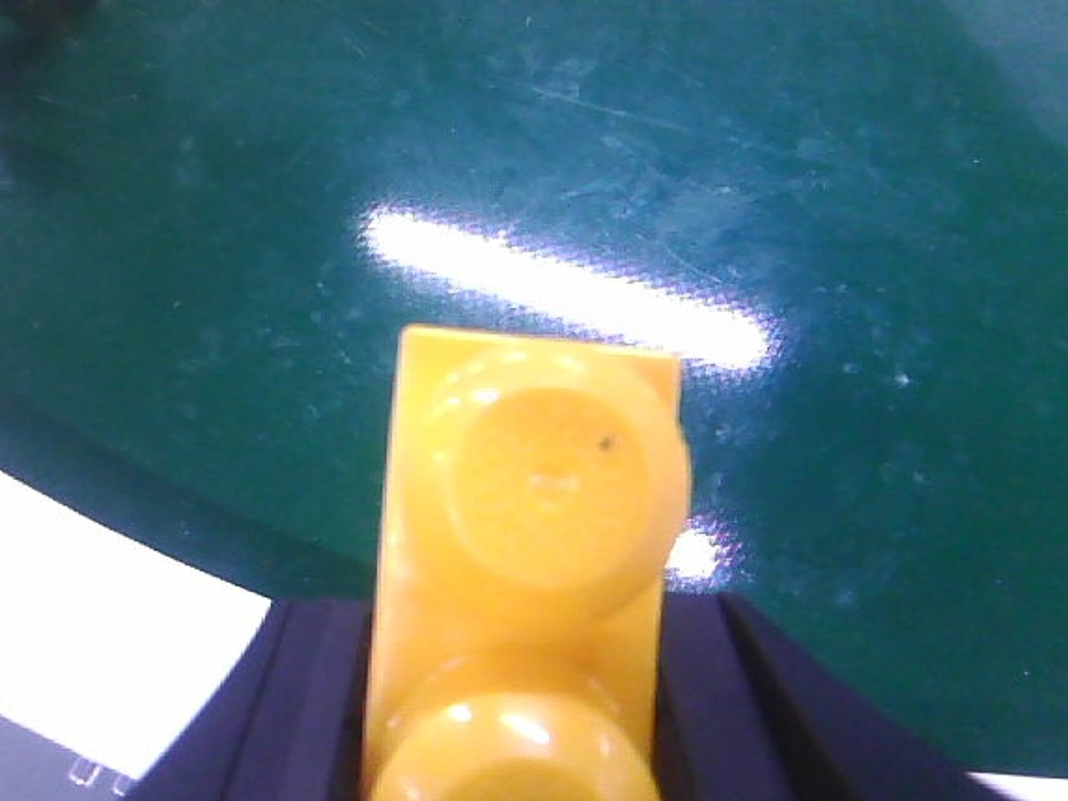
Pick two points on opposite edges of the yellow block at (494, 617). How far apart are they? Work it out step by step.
True size ≈ 2.9 cm
Endpoints: (377, 609), (656, 629)
Apparent size = √((656 - 377)² + (629 - 609)²) = 280 px
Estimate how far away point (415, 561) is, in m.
0.090
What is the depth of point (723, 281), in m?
0.399
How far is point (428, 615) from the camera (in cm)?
9.3
